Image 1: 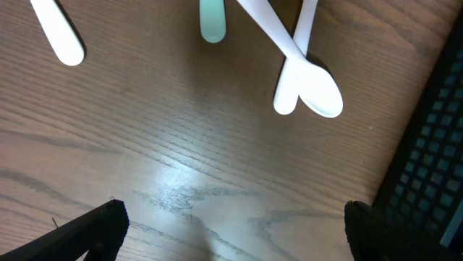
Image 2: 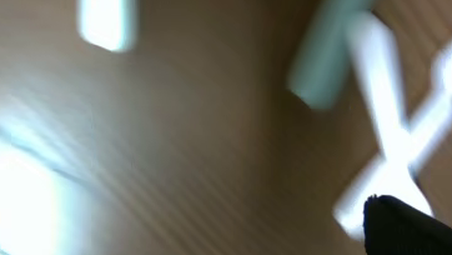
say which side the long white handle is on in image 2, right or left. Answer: Left
